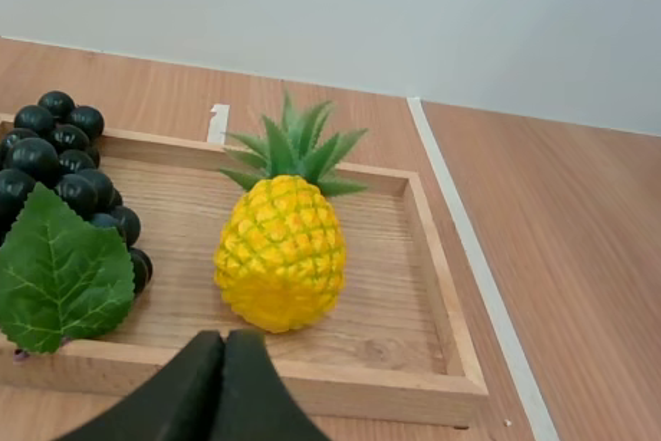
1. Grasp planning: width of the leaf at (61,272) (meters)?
about 0.053 meters
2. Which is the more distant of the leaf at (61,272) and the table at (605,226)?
the table
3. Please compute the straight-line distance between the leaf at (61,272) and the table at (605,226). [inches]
about 14.0 inches
